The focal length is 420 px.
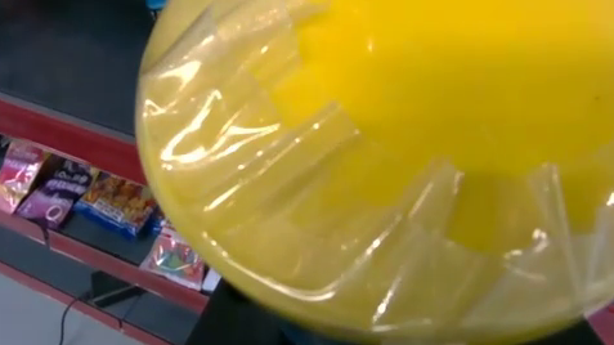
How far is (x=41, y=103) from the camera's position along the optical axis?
459 millimetres

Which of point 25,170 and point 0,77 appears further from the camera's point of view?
point 25,170

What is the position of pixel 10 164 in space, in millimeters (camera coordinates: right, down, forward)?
(-621, -16, 944)

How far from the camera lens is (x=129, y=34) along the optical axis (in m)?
0.535

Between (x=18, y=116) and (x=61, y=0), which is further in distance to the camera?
(x=61, y=0)

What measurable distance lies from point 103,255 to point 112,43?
0.450 meters

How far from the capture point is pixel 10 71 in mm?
501

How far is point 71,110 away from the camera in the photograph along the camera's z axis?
0.447 meters

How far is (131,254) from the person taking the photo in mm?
803

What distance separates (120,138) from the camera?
414mm

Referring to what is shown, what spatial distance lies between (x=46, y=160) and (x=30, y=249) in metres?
0.565

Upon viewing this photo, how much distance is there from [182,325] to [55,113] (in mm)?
848

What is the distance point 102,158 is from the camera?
1.421 feet

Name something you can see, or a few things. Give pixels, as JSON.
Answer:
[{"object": "held can", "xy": [470, 112]}]

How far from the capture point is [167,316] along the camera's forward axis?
1.173 meters

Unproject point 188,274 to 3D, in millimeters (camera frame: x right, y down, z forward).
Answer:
(-208, 180, 759)

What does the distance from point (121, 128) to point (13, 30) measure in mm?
264

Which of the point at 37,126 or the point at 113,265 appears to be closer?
the point at 37,126
